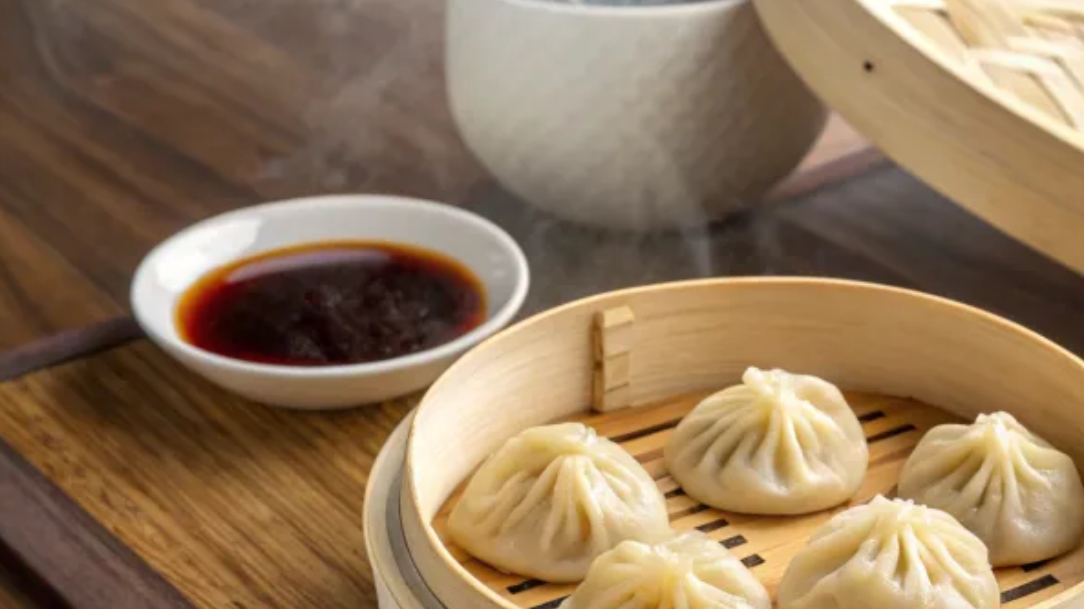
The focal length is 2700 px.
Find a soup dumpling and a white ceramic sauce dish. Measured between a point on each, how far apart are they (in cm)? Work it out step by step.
Soup dumpling: pixel (887, 580), depth ≈ 60.5 cm
White ceramic sauce dish: pixel (315, 231), depth ≈ 78.6 cm
Difference across the image ≈ 18.1 cm
Depth difference = 78.6 - 60.5 = 18.1 cm
Total distance = √(difference across the image² + depth difference²) = √(18.1² + 18.1²) = 25.6 cm
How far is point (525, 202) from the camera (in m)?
0.84
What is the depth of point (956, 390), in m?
0.70
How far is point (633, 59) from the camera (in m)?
0.78
